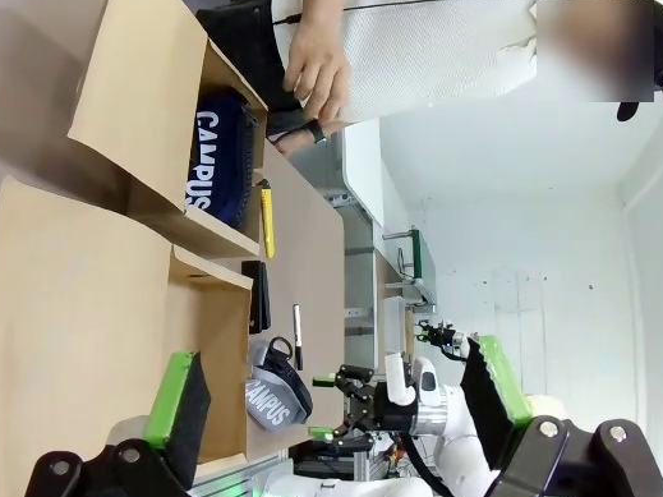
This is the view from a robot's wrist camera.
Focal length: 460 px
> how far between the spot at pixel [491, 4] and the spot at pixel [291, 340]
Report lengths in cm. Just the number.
76
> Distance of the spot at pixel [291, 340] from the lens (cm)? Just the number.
93
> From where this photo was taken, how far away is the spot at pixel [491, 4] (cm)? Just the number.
72
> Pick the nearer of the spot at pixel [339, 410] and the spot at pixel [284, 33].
spot at pixel [284, 33]
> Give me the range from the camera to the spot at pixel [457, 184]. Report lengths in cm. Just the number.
364
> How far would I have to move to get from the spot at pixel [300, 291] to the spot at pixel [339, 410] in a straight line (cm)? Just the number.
39
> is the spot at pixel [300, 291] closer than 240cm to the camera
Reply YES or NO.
YES.
